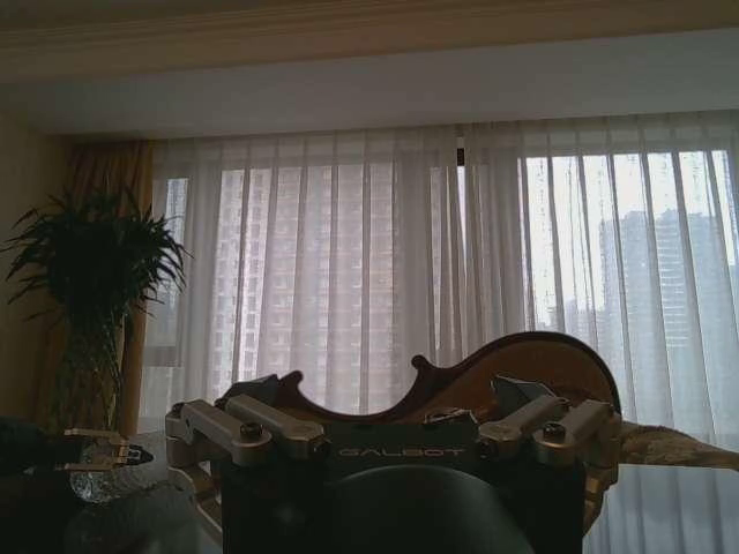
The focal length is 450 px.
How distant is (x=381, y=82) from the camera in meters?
2.126

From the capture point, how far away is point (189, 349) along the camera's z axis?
2.724 meters

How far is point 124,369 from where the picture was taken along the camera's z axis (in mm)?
2652

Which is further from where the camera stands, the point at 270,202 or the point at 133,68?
the point at 270,202

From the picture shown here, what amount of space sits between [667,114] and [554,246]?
3.415ft

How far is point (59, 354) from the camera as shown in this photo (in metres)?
2.616

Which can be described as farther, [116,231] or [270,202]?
[270,202]

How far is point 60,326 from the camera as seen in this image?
2.634 metres

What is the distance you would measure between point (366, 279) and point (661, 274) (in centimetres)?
162.4

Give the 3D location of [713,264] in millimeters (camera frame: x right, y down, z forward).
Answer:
(1896, -80, 2428)

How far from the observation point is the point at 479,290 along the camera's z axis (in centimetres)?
256.6

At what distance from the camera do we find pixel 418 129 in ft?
9.126

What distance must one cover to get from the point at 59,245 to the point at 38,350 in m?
1.055

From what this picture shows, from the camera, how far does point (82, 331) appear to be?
2017 mm

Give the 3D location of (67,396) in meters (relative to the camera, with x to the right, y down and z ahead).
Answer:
(-1.307, 0.517, 1.977)

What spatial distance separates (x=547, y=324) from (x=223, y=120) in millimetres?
2132

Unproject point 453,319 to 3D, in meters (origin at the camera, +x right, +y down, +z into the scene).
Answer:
(0.505, 0.223, 2.557)

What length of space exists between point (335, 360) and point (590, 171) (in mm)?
1847

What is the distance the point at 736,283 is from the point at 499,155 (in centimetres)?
144.6

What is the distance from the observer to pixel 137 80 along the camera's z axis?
211.7cm
